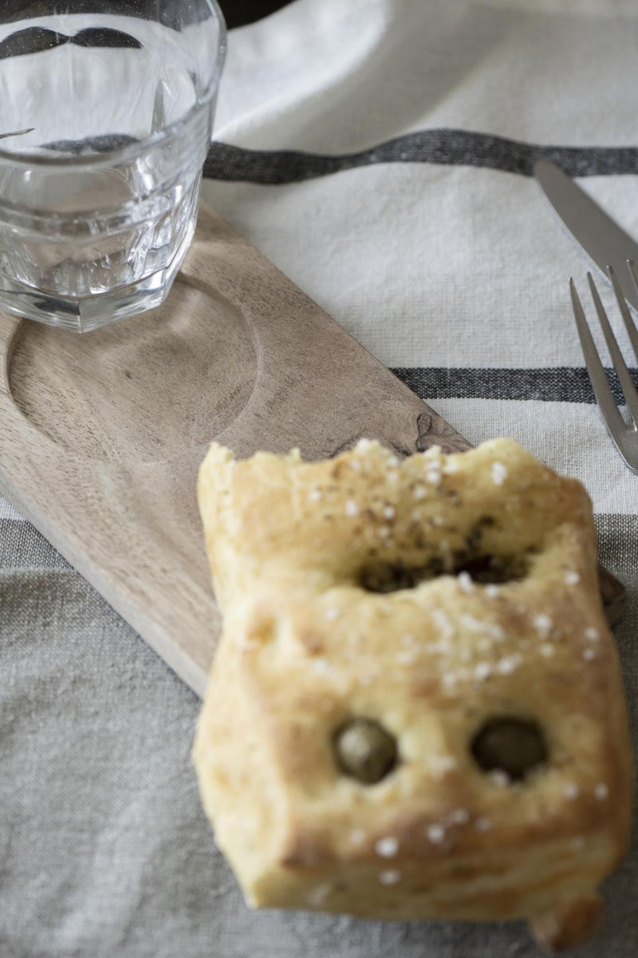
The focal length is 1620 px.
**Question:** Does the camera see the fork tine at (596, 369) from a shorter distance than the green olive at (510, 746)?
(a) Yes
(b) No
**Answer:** b

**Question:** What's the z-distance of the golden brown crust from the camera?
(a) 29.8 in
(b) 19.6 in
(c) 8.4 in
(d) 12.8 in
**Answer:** d

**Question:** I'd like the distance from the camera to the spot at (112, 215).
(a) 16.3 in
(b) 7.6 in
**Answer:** a

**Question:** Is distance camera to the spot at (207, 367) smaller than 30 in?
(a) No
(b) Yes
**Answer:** b

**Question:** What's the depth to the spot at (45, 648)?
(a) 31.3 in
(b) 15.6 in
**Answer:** b

